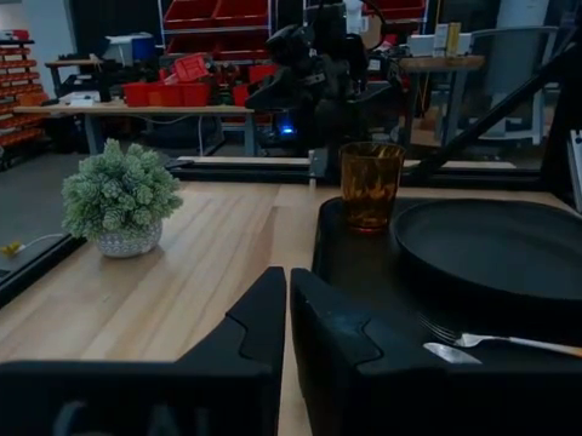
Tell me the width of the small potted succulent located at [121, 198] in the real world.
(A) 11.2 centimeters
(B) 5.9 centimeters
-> A
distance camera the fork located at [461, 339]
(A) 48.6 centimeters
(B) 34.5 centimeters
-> B
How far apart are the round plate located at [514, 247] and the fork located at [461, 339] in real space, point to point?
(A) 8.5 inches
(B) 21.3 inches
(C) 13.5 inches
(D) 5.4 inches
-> A
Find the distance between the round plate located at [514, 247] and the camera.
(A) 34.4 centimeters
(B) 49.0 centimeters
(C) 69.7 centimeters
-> B
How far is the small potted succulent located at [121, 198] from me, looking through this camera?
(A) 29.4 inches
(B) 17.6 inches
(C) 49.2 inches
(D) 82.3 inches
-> B
